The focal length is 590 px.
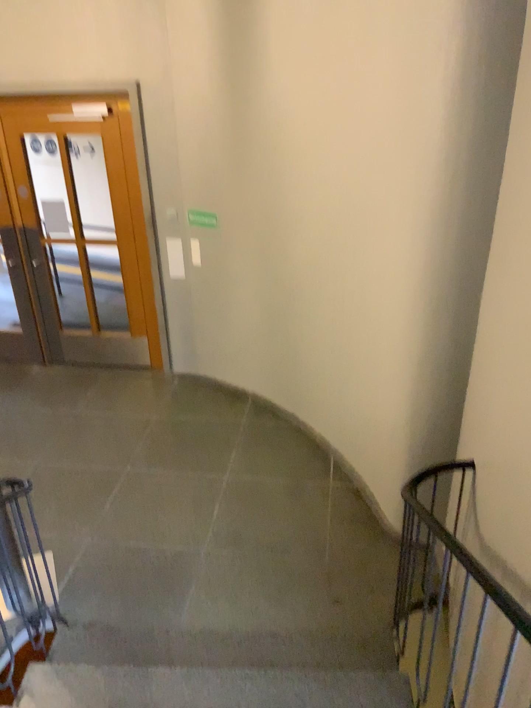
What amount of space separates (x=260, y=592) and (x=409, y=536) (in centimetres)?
103

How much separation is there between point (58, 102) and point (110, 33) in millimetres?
698

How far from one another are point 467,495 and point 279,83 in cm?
266

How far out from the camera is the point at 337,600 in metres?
3.16

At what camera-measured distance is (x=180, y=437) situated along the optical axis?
457 cm

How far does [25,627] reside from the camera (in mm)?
2770

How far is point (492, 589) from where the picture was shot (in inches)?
73.7

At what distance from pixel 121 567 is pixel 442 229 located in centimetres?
255

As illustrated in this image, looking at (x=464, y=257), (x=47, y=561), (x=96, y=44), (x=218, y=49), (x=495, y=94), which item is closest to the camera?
(x=495, y=94)

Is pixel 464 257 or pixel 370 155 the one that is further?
pixel 370 155

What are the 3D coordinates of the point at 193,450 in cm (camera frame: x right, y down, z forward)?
(-53, 78, 441)

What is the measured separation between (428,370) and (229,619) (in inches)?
65.0

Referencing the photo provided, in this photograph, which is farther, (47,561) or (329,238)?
(329,238)

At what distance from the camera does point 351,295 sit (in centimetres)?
358

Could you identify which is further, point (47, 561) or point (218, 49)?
point (218, 49)

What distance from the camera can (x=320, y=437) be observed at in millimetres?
4414

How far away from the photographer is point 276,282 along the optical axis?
4301mm

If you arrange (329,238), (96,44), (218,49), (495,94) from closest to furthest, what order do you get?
(495,94) → (329,238) → (218,49) → (96,44)

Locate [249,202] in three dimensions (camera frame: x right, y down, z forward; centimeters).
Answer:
(-11, -104, 425)

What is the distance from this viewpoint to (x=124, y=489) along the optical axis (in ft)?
13.2

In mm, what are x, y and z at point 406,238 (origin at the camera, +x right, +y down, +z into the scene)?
(705, -537, 2912)

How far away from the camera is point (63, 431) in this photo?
4.67 metres

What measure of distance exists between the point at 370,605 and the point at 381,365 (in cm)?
130
